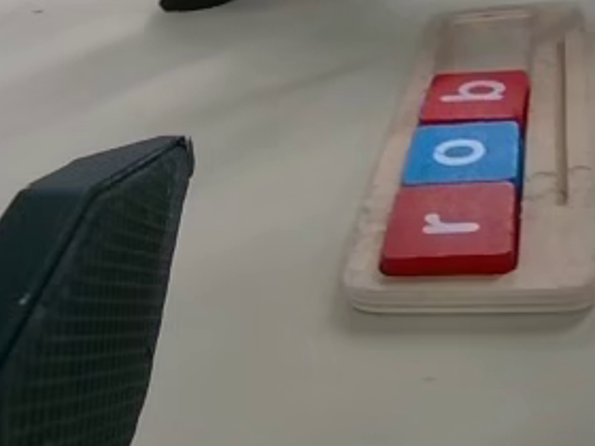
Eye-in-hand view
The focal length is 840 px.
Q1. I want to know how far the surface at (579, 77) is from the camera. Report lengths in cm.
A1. 24.6 centimetres

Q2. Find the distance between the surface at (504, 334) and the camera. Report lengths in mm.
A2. 178 millimetres

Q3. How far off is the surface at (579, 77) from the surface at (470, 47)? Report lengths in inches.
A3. 1.8 inches

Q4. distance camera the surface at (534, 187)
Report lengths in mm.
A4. 204 millimetres

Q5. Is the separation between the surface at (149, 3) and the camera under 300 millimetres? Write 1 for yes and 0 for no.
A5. 0

